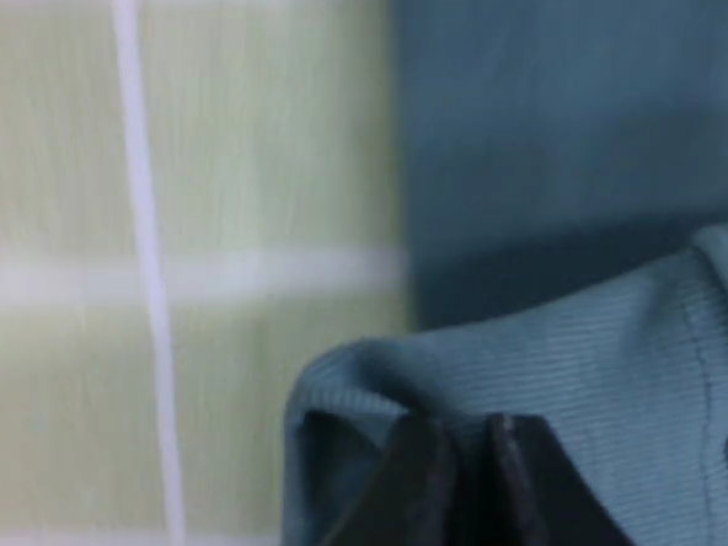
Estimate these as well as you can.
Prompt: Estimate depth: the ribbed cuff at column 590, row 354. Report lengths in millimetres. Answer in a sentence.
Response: The camera is separated from the ribbed cuff at column 590, row 354 by 133 mm.

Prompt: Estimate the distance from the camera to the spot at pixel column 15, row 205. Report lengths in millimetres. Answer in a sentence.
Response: The estimated depth of the spot at pixel column 15, row 205 from the camera is 155 mm.

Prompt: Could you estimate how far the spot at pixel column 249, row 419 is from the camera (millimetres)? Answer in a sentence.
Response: The depth at the spot at pixel column 249, row 419 is 160 mm.

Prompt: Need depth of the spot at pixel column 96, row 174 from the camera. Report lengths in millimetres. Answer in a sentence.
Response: The depth at the spot at pixel column 96, row 174 is 152 mm.

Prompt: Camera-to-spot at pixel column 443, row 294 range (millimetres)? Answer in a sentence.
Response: The spot at pixel column 443, row 294 sits 148 mm from the camera.

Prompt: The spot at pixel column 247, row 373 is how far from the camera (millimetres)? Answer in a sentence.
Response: Relative to the camera, the spot at pixel column 247, row 373 sits at a depth of 158 mm.

